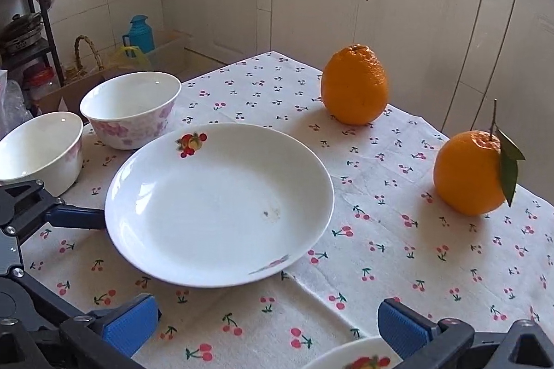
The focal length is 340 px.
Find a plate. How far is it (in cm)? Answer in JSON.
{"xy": [215, 204], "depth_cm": 30.1}
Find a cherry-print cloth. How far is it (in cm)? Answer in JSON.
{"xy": [511, 264], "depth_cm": 26.6}
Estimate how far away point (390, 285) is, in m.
0.253
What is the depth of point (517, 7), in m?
0.557
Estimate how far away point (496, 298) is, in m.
0.243
